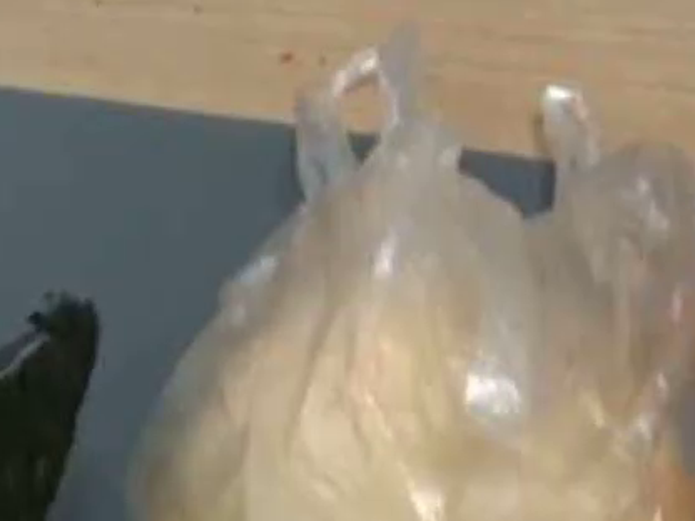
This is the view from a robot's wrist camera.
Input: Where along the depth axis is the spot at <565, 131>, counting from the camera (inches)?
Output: 8.6 inches
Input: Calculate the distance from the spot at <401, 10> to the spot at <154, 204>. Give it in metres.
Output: 0.108 metres
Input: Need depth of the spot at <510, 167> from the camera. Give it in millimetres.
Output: 211 millimetres
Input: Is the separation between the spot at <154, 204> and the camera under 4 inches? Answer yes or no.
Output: no
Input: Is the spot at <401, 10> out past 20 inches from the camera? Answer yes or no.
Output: no
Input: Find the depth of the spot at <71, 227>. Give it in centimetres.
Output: 20.9 centimetres
